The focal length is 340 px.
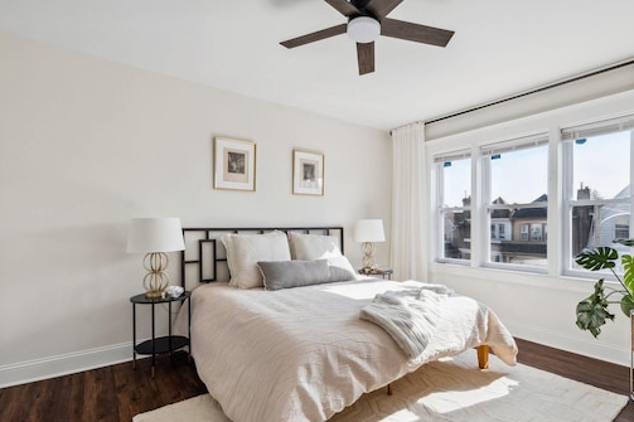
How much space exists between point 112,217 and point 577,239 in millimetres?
4336

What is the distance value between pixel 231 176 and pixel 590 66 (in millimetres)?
3513

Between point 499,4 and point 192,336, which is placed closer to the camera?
point 499,4

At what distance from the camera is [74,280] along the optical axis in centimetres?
293

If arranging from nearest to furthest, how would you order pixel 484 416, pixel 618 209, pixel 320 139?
pixel 484 416, pixel 618 209, pixel 320 139

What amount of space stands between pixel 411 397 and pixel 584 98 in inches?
122

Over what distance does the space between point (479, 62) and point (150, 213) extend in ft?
10.5

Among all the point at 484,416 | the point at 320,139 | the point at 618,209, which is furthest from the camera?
the point at 320,139

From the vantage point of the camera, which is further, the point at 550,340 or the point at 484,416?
the point at 550,340

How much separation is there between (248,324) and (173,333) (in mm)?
1512

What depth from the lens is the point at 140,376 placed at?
110 inches

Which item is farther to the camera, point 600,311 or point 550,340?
point 550,340

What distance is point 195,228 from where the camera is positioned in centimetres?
343

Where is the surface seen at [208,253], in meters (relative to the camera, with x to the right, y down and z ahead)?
(-1.06, 0.44, 3.50)

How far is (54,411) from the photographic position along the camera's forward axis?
7.49 ft

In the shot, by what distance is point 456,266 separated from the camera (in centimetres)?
409

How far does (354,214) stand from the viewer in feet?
15.2

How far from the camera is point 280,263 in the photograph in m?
3.12

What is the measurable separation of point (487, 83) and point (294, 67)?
1891 mm

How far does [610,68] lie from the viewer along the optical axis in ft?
9.34

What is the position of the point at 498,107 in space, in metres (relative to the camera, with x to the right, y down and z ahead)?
(2.05, -1.16, 3.74)

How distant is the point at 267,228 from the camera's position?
12.7ft

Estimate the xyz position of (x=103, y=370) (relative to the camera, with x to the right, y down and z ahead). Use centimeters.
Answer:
(-173, 132, 290)
